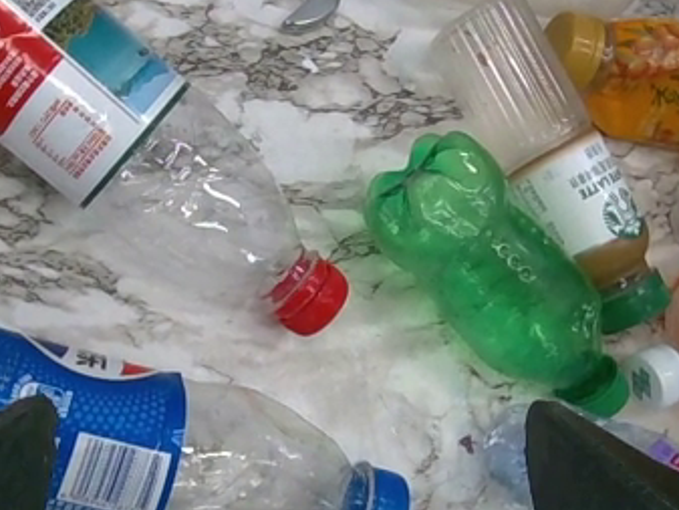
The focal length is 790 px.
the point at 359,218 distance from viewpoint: 0.378 m
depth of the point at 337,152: 0.384 m
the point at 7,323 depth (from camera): 0.302 m
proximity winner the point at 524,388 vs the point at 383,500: the point at 383,500
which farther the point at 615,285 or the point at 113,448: the point at 615,285
